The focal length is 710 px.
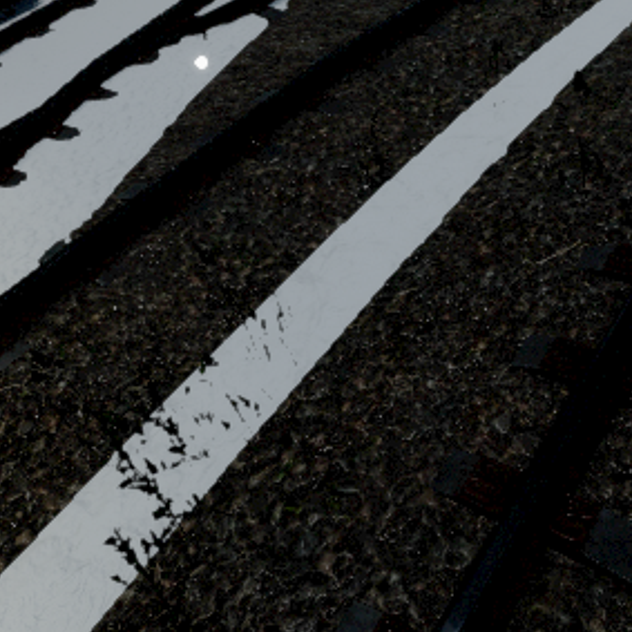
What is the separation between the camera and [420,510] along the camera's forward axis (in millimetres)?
2677

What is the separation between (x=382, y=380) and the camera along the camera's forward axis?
10.8 ft

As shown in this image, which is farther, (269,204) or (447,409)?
(269,204)

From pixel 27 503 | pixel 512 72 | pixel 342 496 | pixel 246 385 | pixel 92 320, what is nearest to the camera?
pixel 342 496

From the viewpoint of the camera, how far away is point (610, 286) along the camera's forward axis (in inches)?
132

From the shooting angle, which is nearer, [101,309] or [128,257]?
[101,309]

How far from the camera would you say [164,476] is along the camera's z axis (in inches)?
126

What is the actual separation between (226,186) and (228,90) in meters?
1.68

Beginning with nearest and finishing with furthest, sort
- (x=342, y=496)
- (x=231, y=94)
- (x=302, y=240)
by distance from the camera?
(x=342, y=496)
(x=302, y=240)
(x=231, y=94)

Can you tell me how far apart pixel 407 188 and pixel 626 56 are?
2164 mm

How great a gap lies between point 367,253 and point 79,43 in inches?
201

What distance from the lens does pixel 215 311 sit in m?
3.94

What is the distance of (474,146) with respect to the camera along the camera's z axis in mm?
4778

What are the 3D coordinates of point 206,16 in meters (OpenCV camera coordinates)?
(-1.10, -3.02, 6.96)

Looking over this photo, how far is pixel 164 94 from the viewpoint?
239 inches

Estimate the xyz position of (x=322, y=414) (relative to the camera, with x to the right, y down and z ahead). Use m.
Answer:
(0.03, 0.43, 3.24)

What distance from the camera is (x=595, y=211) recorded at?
3.80m

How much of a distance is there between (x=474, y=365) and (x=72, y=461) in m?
1.88

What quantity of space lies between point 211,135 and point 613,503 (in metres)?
3.92

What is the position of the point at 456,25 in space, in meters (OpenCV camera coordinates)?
(1.22, -2.55, 6.08)

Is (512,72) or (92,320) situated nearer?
(92,320)

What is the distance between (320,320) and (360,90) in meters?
2.48

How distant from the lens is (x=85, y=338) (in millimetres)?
3862
